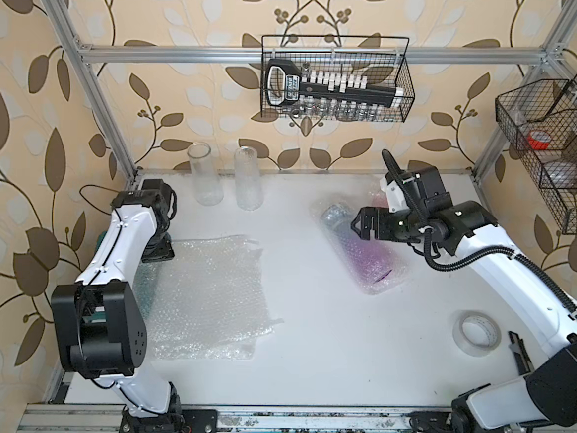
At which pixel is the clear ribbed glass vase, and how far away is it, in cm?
(250, 194), 114.9 cm
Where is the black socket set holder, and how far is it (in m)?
(286, 82), 0.854 m
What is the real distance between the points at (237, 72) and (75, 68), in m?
0.422
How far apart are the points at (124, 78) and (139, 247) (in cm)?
65.3
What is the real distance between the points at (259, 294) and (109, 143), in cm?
67.6
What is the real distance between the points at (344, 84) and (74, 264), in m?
0.824
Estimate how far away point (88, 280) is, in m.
0.471
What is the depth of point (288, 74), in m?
0.835
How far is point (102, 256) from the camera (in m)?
0.520
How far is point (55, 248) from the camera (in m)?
0.890
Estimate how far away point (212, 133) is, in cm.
114.7
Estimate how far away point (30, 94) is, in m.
0.791
